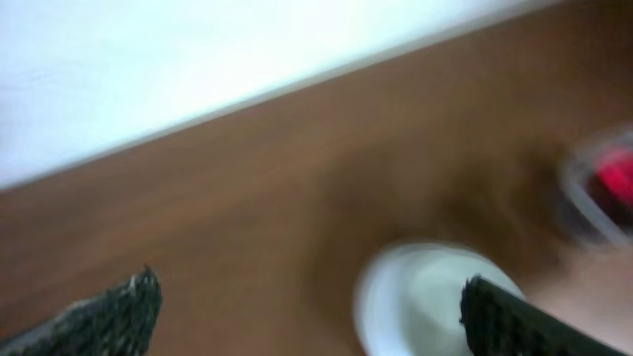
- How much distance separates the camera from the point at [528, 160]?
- ~47.0cm
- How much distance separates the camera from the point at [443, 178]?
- ~44.8cm
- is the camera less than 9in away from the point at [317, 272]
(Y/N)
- N
